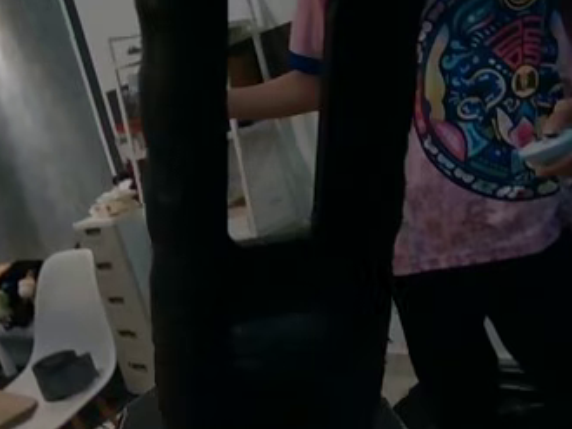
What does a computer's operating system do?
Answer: It manages the computer's hardware and lets other programs run on it.
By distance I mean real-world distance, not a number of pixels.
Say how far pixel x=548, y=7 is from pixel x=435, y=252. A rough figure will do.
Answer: approx. 385 millimeters
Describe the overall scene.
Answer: This is a dim indoor room, partly blocked by a large black shape in the foreground. Someone in a colorful patterned shirt stands at the right, holding a pale object. A chair, a set of drawers and a shelving rack can be seen behind and to the left.
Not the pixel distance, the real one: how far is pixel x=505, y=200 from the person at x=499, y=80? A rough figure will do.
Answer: approx. 173 millimeters
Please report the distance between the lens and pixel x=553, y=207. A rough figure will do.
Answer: approx. 1095 millimeters
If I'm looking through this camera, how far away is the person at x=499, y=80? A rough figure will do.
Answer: approx. 1073 millimeters
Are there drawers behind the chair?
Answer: Yes, a pale set of drawers stands just behind the chair.
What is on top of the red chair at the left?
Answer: The chair is white; a dark object is on it.
